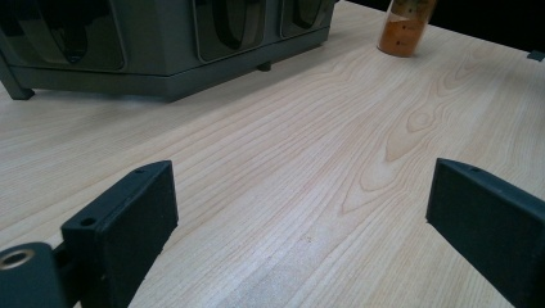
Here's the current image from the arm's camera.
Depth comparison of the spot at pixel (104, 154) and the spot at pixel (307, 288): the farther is the spot at pixel (104, 154).
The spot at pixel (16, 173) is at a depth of 18.1 cm.
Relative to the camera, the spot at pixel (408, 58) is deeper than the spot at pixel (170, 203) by 29.9 cm.
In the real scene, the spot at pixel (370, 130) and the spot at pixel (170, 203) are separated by 20.7 cm, point to point.
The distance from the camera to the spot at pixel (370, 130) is 25.4 cm.
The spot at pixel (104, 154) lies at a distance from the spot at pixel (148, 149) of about 3.0 cm.
